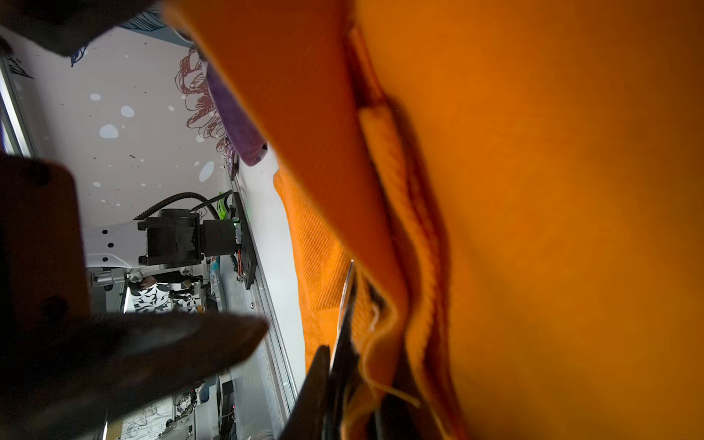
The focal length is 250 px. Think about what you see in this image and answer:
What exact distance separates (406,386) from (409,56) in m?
0.07

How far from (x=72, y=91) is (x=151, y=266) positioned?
399 mm

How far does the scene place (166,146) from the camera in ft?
2.03

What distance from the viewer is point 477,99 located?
0.04 meters

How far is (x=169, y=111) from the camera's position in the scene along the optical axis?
579mm

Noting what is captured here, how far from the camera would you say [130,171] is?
0.62 metres

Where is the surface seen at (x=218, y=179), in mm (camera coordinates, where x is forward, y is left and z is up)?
(729, 389, 105)

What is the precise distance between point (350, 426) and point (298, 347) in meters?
0.21

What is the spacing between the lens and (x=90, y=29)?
0.08 m

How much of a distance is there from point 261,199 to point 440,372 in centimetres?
33.8

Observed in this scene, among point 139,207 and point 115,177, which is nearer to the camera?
point 115,177

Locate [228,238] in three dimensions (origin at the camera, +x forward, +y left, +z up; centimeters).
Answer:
(45.9, 22.5, -3.7)

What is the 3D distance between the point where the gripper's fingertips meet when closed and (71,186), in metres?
0.12

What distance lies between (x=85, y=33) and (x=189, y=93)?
61.7 cm

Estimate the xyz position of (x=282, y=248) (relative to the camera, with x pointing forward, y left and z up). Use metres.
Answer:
(0.283, 0.077, -0.033)

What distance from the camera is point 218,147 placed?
0.68 metres

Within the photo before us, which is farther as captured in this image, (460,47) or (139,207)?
(139,207)

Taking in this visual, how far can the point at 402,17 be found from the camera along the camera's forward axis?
48mm

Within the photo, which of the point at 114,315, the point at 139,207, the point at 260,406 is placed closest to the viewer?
the point at 114,315

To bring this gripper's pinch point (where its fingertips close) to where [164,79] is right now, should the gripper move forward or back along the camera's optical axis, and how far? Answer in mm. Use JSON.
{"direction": "forward", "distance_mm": 446}

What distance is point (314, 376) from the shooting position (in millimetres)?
76

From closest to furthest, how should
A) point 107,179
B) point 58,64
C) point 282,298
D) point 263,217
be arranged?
1. point 282,298
2. point 263,217
3. point 58,64
4. point 107,179

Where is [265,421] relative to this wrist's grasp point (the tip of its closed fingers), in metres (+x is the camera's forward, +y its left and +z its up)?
(0.287, 0.132, -0.245)

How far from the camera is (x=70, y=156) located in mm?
546

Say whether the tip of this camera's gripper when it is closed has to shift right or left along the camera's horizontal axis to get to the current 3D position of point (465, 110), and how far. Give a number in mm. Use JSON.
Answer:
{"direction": "right", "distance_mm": 20}

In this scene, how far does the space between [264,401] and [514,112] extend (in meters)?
0.47
